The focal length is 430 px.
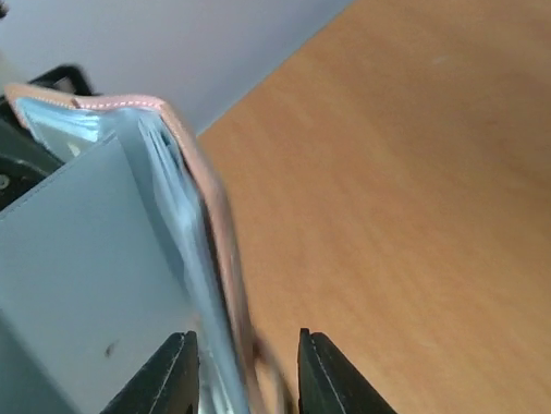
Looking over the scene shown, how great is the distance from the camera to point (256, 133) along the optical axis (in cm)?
61.6

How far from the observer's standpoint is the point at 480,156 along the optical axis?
0.420 meters

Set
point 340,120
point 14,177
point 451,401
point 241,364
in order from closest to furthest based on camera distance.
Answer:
point 241,364
point 14,177
point 451,401
point 340,120

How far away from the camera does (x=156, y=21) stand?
24.13 inches

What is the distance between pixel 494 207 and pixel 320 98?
0.269 metres

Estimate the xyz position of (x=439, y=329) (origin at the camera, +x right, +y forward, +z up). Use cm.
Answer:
(13.8, 37.3, -10.4)

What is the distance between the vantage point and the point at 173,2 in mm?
604

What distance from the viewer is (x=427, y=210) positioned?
42.5cm

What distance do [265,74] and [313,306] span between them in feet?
1.451

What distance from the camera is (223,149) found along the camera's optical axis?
0.639 metres

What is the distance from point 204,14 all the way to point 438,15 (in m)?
0.326

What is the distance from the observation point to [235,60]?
700mm

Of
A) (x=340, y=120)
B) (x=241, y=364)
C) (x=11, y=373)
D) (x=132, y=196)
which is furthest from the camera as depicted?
(x=11, y=373)

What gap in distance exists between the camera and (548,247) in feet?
1.171

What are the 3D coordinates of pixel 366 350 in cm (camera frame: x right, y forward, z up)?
(8.2, 39.8, -13.1)

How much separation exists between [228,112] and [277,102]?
9.5cm

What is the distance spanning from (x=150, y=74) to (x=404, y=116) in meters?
0.400

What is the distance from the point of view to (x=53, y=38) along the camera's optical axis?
1.894 feet

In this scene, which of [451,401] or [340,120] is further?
[340,120]

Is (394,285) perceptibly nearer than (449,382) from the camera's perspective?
No

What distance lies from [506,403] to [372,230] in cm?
18.5

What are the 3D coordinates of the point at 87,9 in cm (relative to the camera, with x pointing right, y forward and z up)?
(-26.0, 56.8, 27.4)

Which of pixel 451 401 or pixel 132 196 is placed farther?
pixel 451 401
